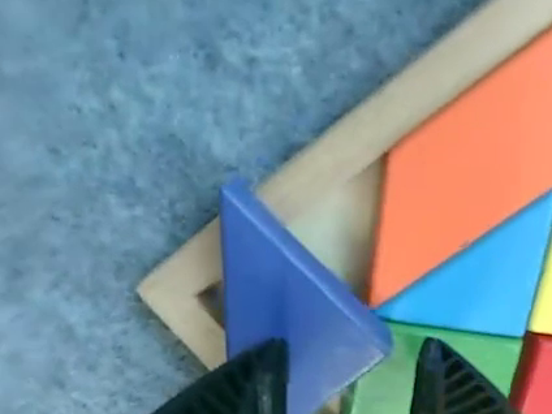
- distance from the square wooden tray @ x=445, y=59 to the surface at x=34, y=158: 0.088 m
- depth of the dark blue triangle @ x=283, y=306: 0.129 m
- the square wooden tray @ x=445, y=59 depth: 0.117 m
